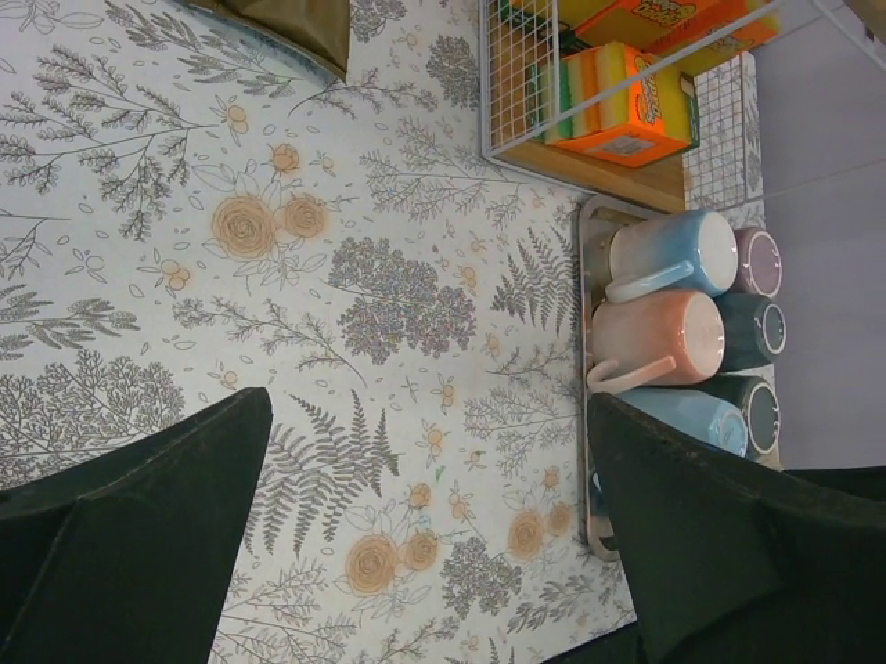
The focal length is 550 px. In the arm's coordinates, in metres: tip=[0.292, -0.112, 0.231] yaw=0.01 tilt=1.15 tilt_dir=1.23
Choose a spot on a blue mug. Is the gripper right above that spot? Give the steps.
Blue mug: pixel (702, 415)
Where the gripper would land: (211, 408)
Offset right in the picture ≈ 0.352 m
Offset up in the picture ≈ -0.002 m
Picture right, in the arm's axes = (cos(yaw), sin(yaw)) = (cos(0.01), sin(0.01)) = (1.000, 0.010)
Picture up, in the arm's axes = (-sin(yaw), cos(yaw)) = (-0.010, 1.000)
Move = offset right * picture right + offset up * picture up = 0.352 * (1.000, 0.010) + (-0.002) * (-0.010, 1.000) = (0.352, 0.002) m
Target = tip + move = (0.292, -0.112) + (0.352, 0.002) = (0.644, -0.110) m
Length of the move = sqrt(0.352^2 + 0.002^2) = 0.352 m
Lined up (within 0.02 m)? 0.352 >= 0.02, so no
